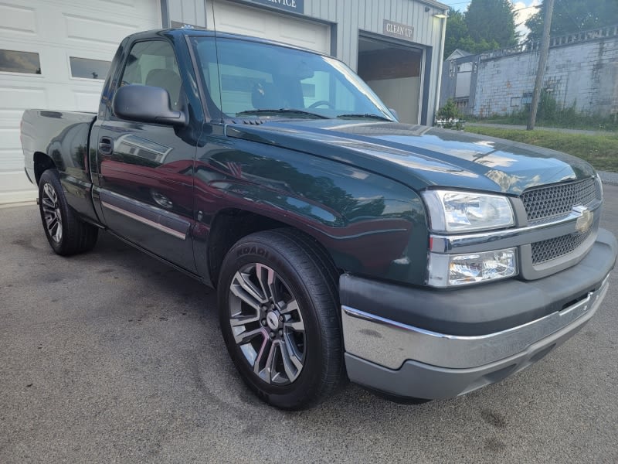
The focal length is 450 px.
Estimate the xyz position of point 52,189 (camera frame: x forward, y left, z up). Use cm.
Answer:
(410, 233, 39)

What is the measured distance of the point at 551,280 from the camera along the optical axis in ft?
5.96

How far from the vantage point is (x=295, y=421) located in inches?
80.6

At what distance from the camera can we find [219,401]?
7.15 ft

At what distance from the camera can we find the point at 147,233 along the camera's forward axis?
2902mm

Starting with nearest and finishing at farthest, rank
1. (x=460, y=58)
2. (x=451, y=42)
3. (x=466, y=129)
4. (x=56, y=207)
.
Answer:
(x=56, y=207), (x=466, y=129), (x=460, y=58), (x=451, y=42)

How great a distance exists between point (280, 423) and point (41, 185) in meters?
3.63

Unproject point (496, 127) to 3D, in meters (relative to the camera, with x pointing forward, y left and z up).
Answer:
(25.41, -10.58, 5.91)

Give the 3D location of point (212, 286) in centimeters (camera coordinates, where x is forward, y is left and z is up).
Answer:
(257, 55, -31)

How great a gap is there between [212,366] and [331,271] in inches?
42.1

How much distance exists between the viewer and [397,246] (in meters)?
1.59

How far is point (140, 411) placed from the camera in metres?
2.09

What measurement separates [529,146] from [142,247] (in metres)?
2.52

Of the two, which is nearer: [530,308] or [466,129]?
[530,308]

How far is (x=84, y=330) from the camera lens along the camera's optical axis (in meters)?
2.87

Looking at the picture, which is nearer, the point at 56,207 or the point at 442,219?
the point at 442,219

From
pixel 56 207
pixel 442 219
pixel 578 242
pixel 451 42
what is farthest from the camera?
pixel 451 42

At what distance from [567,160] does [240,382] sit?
2.02 meters

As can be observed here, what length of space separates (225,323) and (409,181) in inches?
48.3

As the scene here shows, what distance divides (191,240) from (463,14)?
257 ft

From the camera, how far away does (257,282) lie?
7.13ft

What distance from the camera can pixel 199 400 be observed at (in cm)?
218

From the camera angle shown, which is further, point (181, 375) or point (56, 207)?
point (56, 207)
